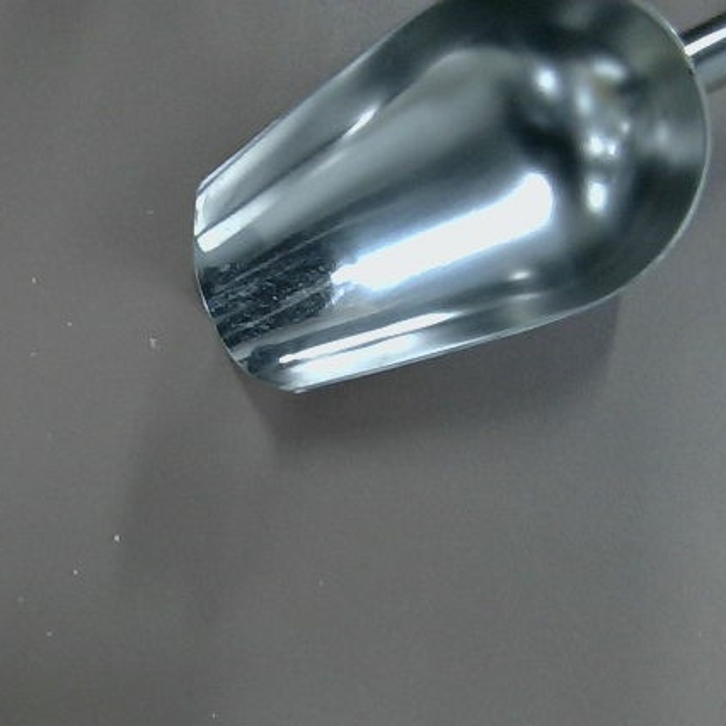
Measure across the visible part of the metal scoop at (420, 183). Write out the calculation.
Actual span ≈ 14.6 cm
Endpoints: (195, 245), (704, 105)
Apparent span = √((704 − 195)² + (245 − 105)²) = 528 px
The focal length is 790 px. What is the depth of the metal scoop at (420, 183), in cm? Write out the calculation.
Depth = focal length × actual span ÷ apparent span = 790 × 14.6 ÷ 528 = 21.8 cm
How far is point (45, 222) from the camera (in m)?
0.255
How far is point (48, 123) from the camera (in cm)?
25.8
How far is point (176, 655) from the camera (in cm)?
24.0
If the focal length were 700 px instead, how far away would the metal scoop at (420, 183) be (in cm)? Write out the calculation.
Depth = focal length × actual span ÷ apparent span = 700 × 14.6 ÷ 528 = 19.4 cm
